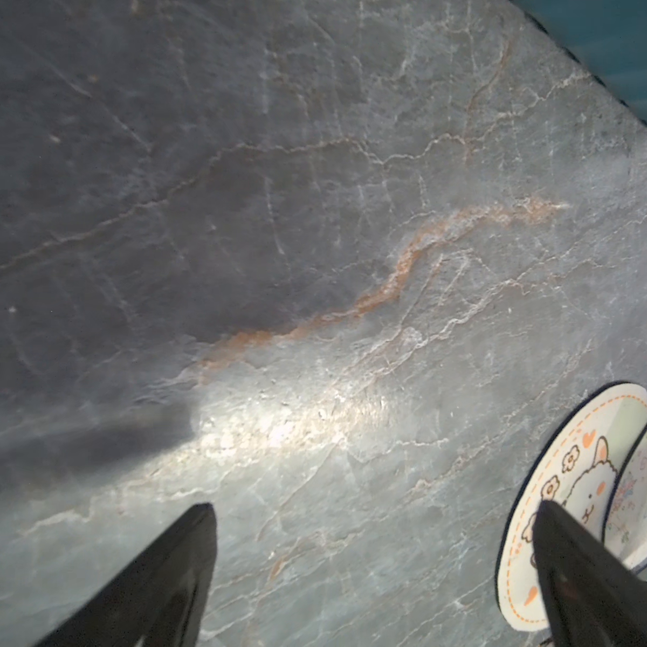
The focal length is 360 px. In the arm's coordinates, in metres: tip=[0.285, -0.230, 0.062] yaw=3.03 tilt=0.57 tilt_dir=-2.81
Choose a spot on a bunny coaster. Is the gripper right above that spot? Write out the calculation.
Bunny coaster: pixel (575, 470)
Going straight down, the gripper lands at: (300, 438)
Gap right in the image ≈ 0.182 m
Gap up in the image ≈ -0.072 m
Image right, in the arm's axes = (cos(yaw), sin(yaw)) = (cos(3.03), sin(3.03)) = (-0.994, 0.111)
Image up, in the arm's axes = (-sin(yaw), cos(yaw)) = (-0.111, -0.994)
Move = gap right × image right + gap up × image up = 0.182 × (-0.994, 0.111) + (-0.072) × (-0.111, -0.994) = (-0.173, 0.092) m
New position = tip + move = (0.285, -0.230) + (-0.173, 0.092) = (0.112, -0.138) m
Distance to move = √((-0.173)² + 0.092²) = 0.196 m
Lined up (within 0.02 m)? 0.196 ≥ 0.02, so no
